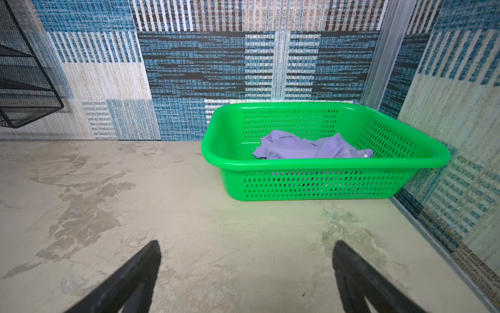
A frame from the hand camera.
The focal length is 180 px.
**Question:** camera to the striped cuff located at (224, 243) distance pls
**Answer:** I'd need a view that shows the striped cuff, and this one doesn't.

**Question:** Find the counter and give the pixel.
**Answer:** (216, 230)

